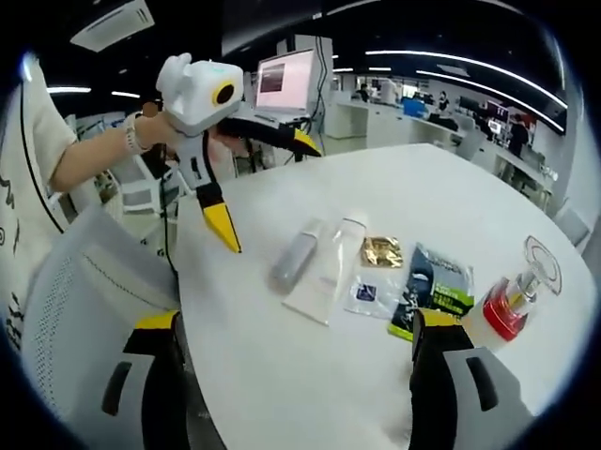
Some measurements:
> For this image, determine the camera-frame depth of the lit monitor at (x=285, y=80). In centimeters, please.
56.6
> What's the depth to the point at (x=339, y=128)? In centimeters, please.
322.8
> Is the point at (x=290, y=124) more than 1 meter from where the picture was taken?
No.
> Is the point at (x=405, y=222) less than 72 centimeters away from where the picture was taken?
Yes.
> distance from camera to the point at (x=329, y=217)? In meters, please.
0.357
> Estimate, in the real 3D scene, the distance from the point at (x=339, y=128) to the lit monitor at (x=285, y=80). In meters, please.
3.039
